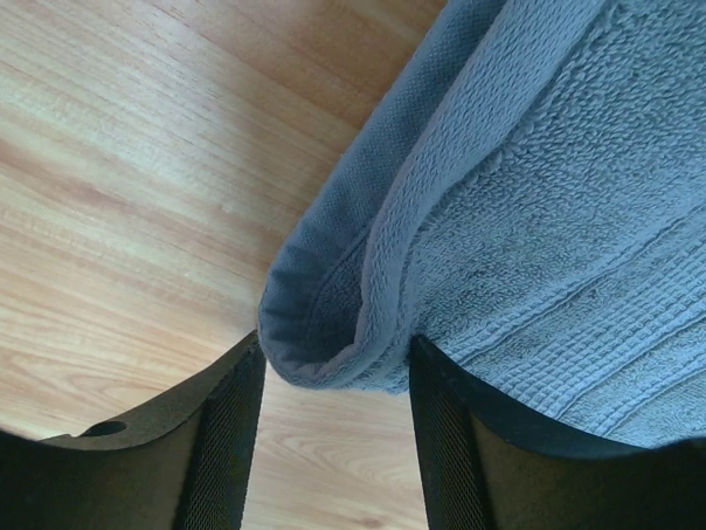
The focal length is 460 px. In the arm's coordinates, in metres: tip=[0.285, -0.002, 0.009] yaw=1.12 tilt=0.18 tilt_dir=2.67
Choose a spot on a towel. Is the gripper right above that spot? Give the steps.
Towel: pixel (510, 215)
Spot straight below the gripper: (336, 346)
Gap right in the picture ≈ 0.042 m
Gap up in the picture ≈ 0.053 m
Picture right, in the arm's axes = (cos(yaw), sin(yaw)) = (cos(1.12), sin(1.12)) = (0.436, 0.900)
Picture up, in the arm's axes = (-sin(yaw), cos(yaw)) = (-0.900, 0.436)
Move = gap right * picture right + gap up * picture up = 0.042 * (0.436, 0.900) + 0.053 * (-0.900, 0.436) = (-0.029, 0.061) m
New position = tip + move = (0.285, -0.002) + (-0.029, 0.061) = (0.256, 0.059) m
Length of the move = sqrt((-0.029)^2 + 0.061^2) = 0.068 m
Lined up (within 0.02 m)? 0.068 >= 0.02, so no
